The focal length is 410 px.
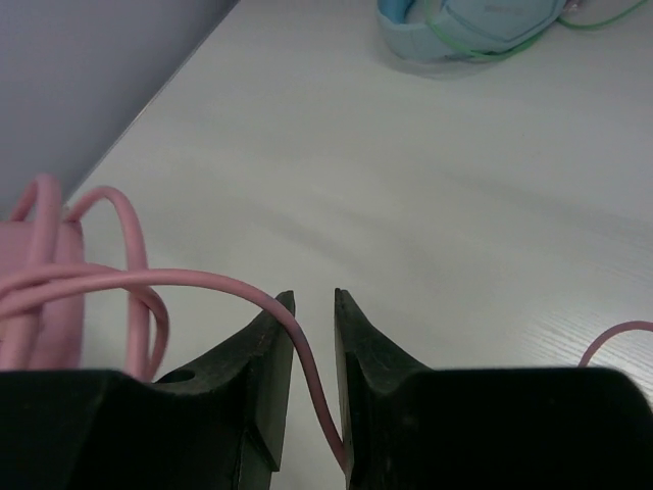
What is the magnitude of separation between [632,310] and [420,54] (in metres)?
0.312

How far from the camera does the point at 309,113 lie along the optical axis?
482 millimetres

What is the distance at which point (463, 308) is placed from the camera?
1.041 feet

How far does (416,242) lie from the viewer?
1.172ft

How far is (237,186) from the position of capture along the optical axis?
0.470m

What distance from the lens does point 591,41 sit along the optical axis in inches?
15.21

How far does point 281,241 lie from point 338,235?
2.42 inches

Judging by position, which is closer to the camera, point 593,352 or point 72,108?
point 593,352

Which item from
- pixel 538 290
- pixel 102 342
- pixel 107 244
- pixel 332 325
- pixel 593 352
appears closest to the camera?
pixel 593 352

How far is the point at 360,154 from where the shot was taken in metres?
0.425

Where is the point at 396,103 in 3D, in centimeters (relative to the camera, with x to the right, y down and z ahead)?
(7.4, -15.8, 44.0)

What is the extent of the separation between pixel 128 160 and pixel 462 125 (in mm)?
455

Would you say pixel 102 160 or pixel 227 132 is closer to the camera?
pixel 227 132

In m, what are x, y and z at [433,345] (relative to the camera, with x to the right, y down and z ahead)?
(0.081, 0.076, 0.313)

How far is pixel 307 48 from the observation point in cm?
54.2

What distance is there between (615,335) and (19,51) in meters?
0.738

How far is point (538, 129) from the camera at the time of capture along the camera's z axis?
0.365 m
